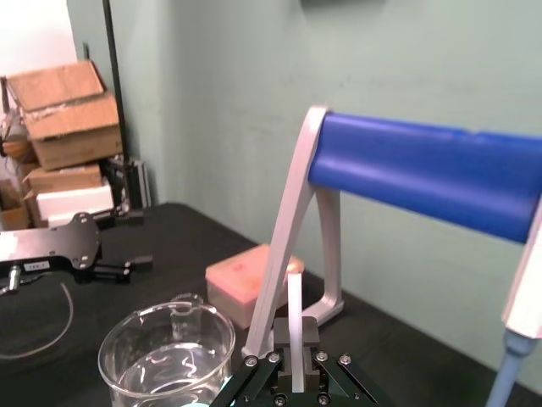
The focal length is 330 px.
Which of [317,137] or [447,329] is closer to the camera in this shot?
[317,137]

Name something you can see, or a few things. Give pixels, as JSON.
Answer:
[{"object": "rod", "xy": [294, 309]}]

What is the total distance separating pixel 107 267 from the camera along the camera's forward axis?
348mm

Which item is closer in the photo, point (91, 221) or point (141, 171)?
point (91, 221)

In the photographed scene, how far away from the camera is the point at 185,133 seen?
1.307 m

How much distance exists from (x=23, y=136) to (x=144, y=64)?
840mm

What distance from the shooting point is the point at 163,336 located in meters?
0.284

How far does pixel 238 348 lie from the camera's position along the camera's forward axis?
39.3cm

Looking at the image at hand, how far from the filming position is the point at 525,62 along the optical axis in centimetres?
49.0

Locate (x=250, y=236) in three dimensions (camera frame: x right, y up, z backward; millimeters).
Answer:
(-82, -93, -1139)

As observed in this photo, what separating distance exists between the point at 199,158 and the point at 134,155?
70.2 centimetres

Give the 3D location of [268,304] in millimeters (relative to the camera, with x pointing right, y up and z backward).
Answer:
(-6, -99, -345)

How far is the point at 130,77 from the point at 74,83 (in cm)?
24.4

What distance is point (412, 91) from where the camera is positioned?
621 mm

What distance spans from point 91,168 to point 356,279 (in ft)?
4.619

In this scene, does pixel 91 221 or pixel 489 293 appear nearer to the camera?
pixel 91 221

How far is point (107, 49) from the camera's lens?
5.736ft

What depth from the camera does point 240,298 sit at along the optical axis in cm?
40.9
